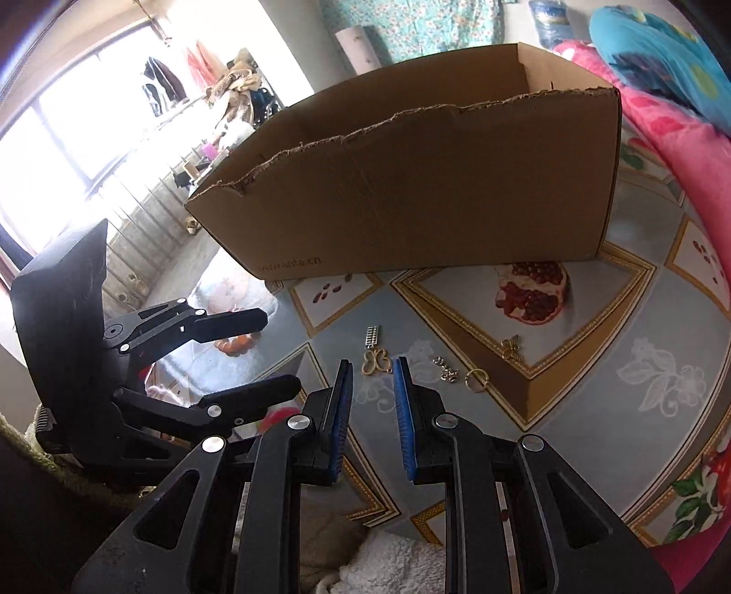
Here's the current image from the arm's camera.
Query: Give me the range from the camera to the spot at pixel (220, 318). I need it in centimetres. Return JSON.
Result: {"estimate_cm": 17.1}
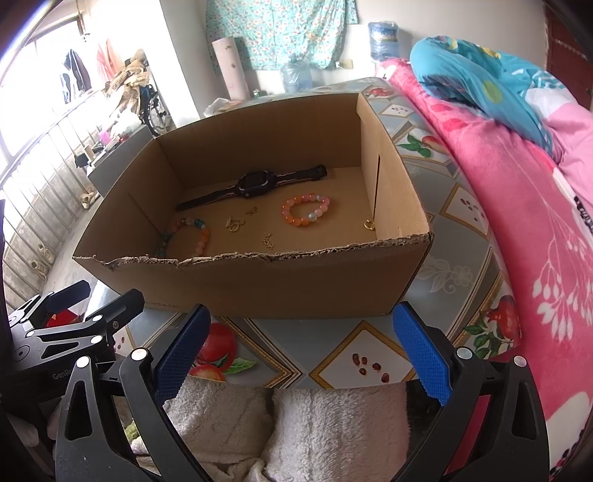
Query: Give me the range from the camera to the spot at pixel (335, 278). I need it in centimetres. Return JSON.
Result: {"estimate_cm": 12.6}
